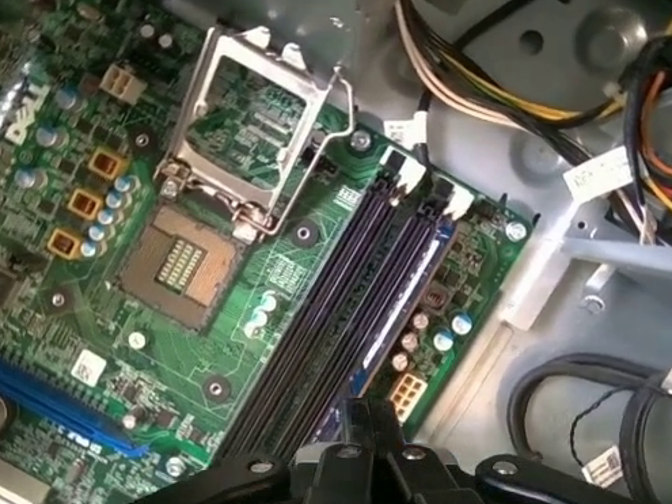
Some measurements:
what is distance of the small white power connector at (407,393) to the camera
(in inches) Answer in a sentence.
I'd say 8.3 in.
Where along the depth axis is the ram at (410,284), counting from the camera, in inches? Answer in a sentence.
Its depth is about 7.7 in.
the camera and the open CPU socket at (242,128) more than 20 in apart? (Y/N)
N
